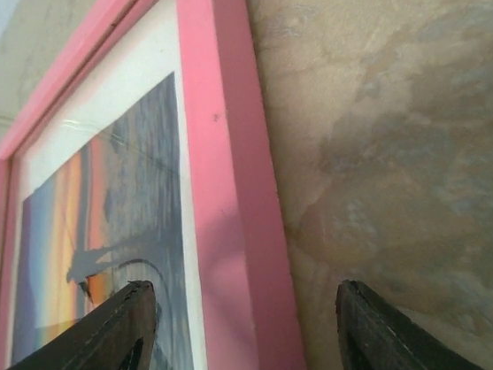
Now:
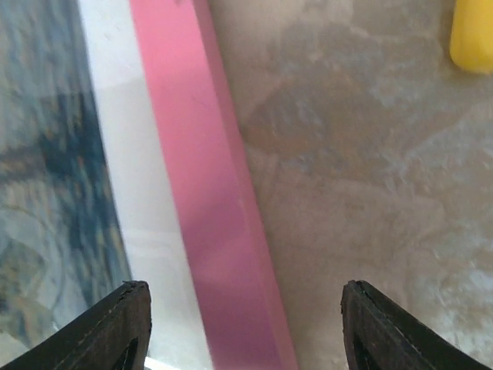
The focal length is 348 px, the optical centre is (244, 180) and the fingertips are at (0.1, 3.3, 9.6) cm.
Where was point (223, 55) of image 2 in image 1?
[278, 154]
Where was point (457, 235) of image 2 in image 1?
out of view
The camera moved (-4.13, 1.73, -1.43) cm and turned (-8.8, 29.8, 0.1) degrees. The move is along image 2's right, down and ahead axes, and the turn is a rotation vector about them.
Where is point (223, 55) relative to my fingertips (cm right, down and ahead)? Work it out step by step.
In image 1: (278, 154)
Lens distortion: small
Corrected for the turn = (278, 154) rotated by (8.8, -29.8, -0.1) degrees = (85, 93)
Disparity in x = 85 - 223 = -138 px
Pixels from centre = 85 - 244 = -159 px
Depth = (focal length * move right - pixels from centre * move ahead) / disparity = (348 * (-4.13) - (-159) * (-1.43)) / (-138) = (-1437.24 - 227.37) / (-138) = -1664.61 / (-138) = 12.1 cm
Right of the camera = (x - centre x) * depth / focal length = (223 - 244) * 12.1 / 348 = -0.7 cm
Down from the camera = (y - centre y) * depth / focal length = (55 - 180) * 12.1 / 348 = -4.3 cm
Offset = (right, down, depth) - fingertips = (-0.7, -4.3, 12.1) - (0.1, 3.3, 9.6) = (-0.8, -7.6, 2.5) cm
Would closing now pinch that exact spot? no
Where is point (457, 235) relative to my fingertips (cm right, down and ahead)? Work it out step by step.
In image 1: out of view, so can't triangulate
Depth ~ 10.4 cm
Right of the camera = (x - centre x) * depth / focal length = (457 - 244) * 10.4 / 348 = 6.4 cm
Down from the camera = (y - centre y) * depth / focal length = (235 - 180) * 10.4 / 348 = 1.6 cm
Offset = (right, down, depth) - fingertips = (6.4, 1.6, 10.4) - (0.1, 3.3, 9.6) = (6.3, -1.7, 0.8) cm
Would closing now pinch that exact spot? no
